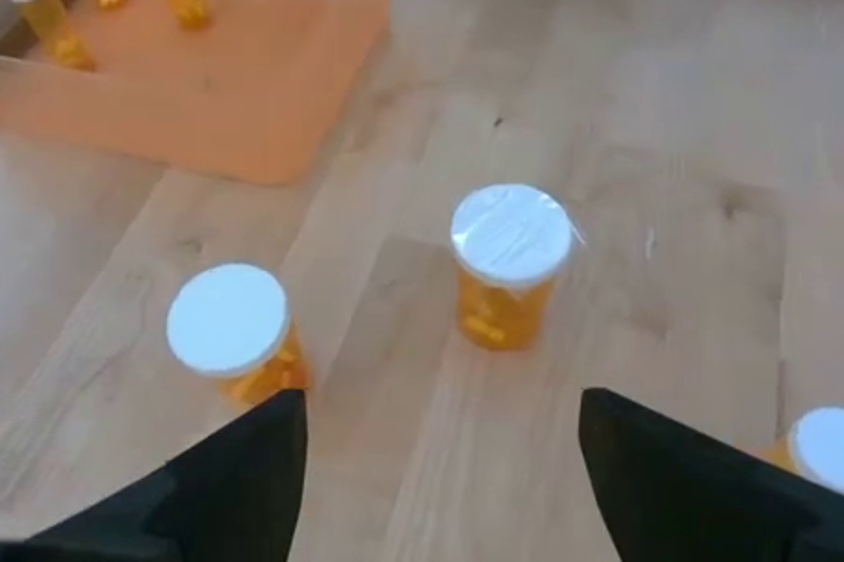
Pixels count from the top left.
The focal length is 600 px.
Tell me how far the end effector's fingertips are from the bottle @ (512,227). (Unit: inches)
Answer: approx 5.2 in
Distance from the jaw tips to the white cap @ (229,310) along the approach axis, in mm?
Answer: Estimated 109 mm.
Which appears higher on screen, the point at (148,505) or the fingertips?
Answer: The fingertips are higher in the frame.
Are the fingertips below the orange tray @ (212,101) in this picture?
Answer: Yes.
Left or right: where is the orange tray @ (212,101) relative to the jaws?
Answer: Pretty sure it's left.
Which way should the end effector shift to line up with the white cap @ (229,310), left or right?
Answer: Looks like left.
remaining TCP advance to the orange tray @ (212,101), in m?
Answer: Around 0.205 m to go.
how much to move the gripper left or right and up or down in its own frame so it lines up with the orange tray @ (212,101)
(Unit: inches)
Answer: Go 3.8 in left and 2.1 in up.
